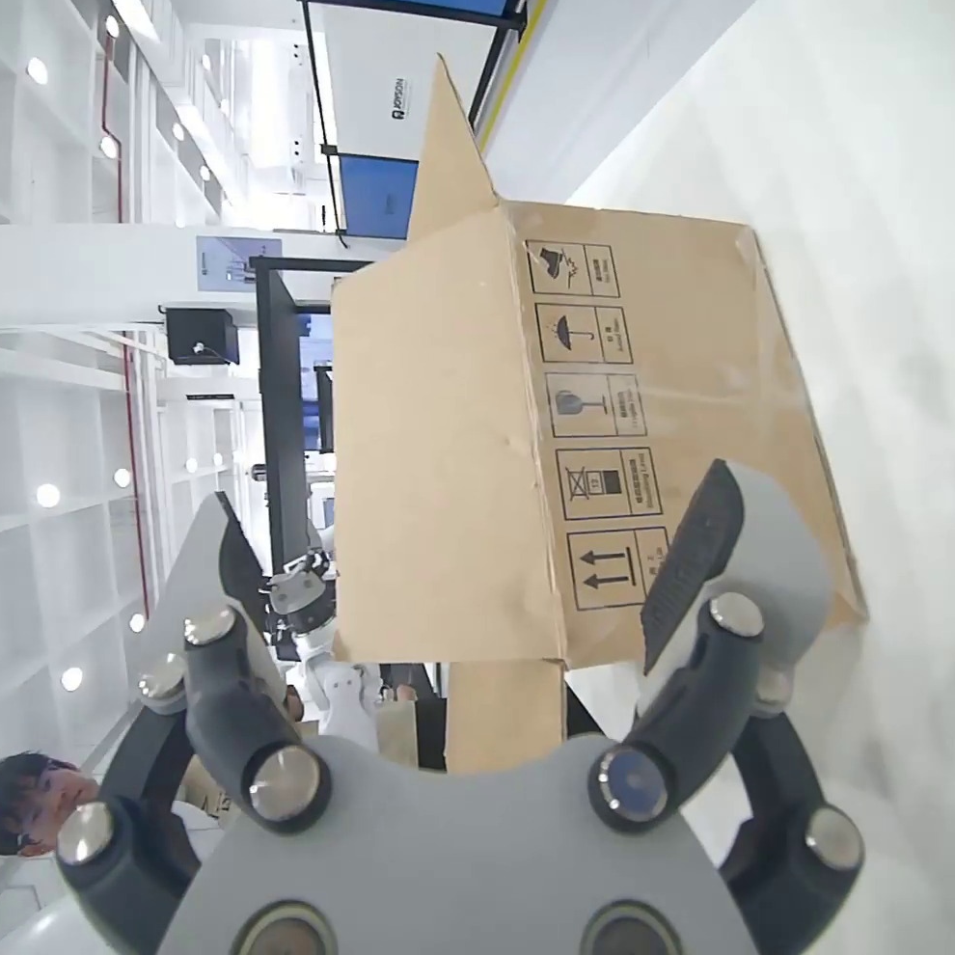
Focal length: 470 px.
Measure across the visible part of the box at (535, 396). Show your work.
Real size ≈ 26.5 cm
Endpoints: (338, 453), (782, 326)
Apparent size = √((782 − 338)² + (453 − 326)²) = 462 px
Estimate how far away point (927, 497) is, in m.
0.198
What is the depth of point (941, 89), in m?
0.176
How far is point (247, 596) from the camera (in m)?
0.093
